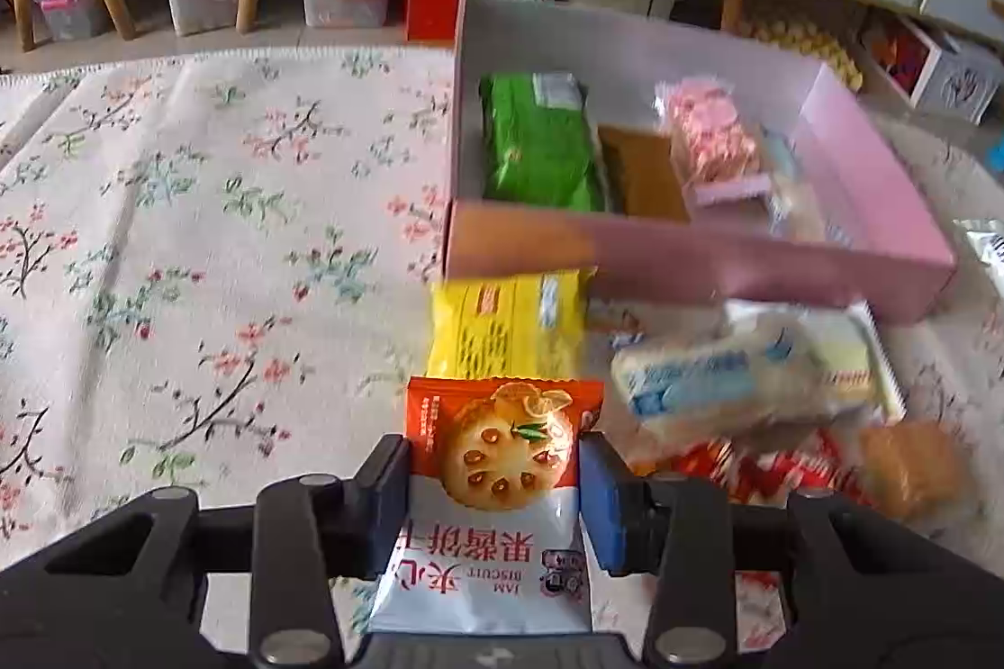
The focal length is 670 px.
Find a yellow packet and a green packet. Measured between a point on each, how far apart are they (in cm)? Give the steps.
Yellow packet: pixel (507, 319), depth ~ 23.5 cm
Green packet: pixel (538, 143), depth ~ 27.4 cm
Difference across the image ~ 7.3 cm
Depth difference = 27.4 - 23.5 = 3.9 cm
Total distance = sqrt(difference across the image**2 + depth difference**2) = sqrt(7.3**2 + 3.9**2) = 8.3 cm
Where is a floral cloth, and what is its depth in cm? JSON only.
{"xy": [93, 260], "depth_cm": 26.1}
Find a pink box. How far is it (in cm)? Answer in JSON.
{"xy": [687, 260], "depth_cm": 26.9}
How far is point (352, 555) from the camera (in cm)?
9.7
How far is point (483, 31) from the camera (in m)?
0.386
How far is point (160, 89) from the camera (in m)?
0.348
